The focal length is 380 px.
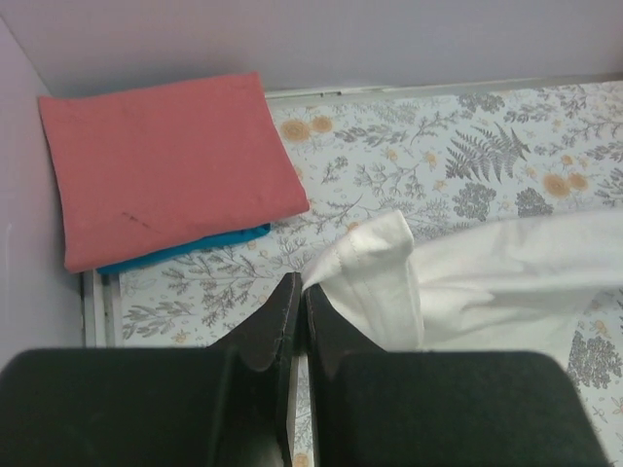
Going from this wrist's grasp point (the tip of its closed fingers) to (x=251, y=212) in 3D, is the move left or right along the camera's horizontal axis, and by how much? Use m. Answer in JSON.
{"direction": "left", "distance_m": 0.055}

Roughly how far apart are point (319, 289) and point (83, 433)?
3.85 inches

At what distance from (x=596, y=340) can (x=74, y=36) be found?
70.0cm

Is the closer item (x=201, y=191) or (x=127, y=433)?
(x=127, y=433)

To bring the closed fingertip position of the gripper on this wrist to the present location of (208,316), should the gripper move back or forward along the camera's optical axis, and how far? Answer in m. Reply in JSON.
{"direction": "forward", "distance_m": 0.263}

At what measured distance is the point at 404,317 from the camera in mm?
165

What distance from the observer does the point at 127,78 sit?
47.2cm

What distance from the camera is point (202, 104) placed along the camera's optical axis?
0.47m

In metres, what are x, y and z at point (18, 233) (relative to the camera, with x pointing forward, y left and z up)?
(0.325, 0.247, 0.003)

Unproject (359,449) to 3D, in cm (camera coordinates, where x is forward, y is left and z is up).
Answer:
(3.1, -0.5, -1.7)

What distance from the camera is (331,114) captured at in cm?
54.5

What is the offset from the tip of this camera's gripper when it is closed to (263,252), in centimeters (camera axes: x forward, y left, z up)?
(30.0, 4.6, 0.0)

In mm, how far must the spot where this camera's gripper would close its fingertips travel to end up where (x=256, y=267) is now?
297

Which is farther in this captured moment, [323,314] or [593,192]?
[593,192]

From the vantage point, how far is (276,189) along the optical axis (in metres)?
0.43

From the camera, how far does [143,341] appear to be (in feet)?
1.29

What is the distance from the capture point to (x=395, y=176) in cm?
51.8

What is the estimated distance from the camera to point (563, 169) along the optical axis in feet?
1.85

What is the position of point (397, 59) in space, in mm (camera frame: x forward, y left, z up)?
(553, -137, 258)

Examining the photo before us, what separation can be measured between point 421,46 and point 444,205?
233 millimetres

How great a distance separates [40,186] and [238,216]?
202 millimetres

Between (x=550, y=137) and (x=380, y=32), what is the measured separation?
1.041ft

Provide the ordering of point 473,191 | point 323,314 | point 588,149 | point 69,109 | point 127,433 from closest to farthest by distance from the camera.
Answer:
1. point 127,433
2. point 323,314
3. point 69,109
4. point 473,191
5. point 588,149

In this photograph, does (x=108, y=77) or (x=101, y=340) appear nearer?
(x=101, y=340)

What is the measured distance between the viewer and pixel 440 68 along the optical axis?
1.926ft

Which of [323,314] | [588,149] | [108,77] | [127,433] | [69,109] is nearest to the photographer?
[127,433]

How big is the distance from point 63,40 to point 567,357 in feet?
2.21
